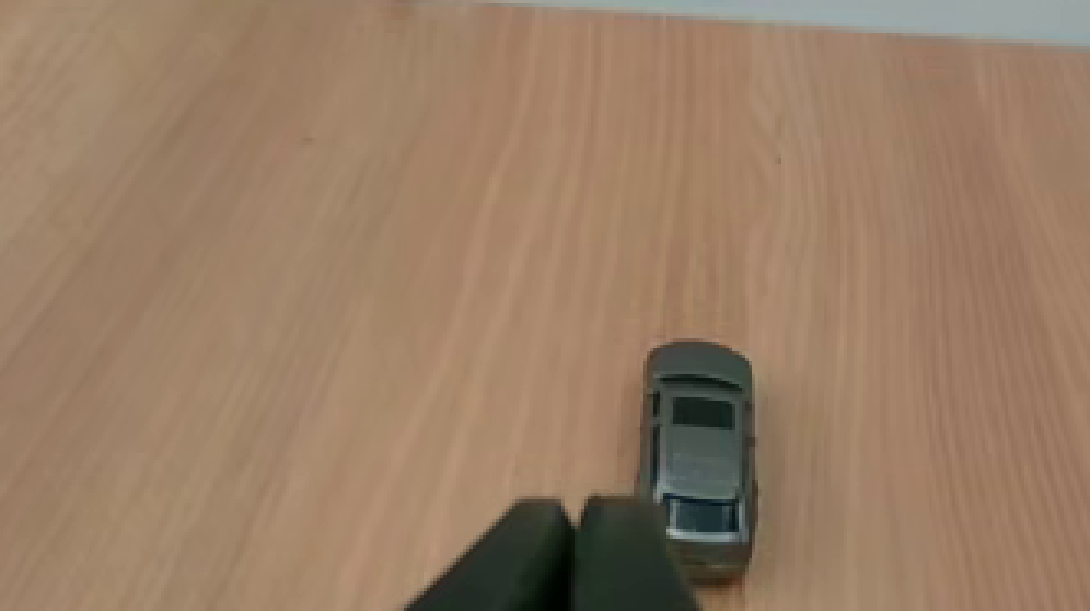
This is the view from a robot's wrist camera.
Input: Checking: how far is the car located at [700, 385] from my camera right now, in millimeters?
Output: 296 mm or so.
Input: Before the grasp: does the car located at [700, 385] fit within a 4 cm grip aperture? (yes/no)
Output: Yes.
